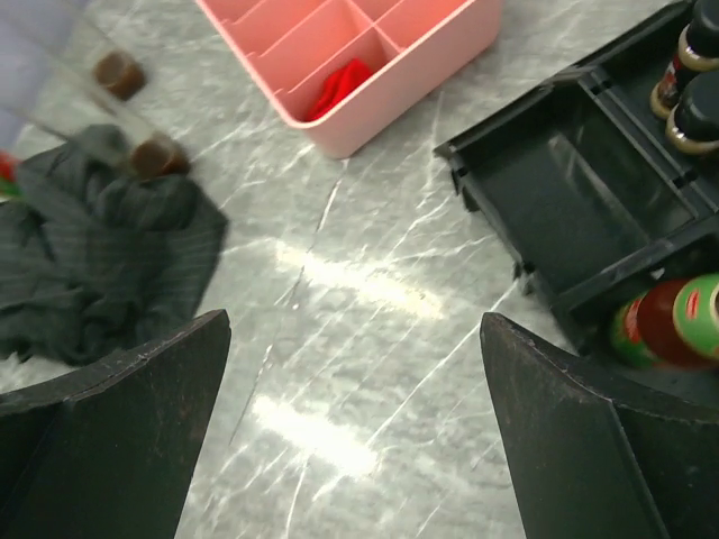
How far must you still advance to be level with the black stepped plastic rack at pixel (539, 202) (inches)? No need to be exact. 8
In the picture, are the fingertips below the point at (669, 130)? yes
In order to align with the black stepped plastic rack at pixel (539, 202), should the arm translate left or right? right
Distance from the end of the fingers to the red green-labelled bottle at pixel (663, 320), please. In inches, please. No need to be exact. 7
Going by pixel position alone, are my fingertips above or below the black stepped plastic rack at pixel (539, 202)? below
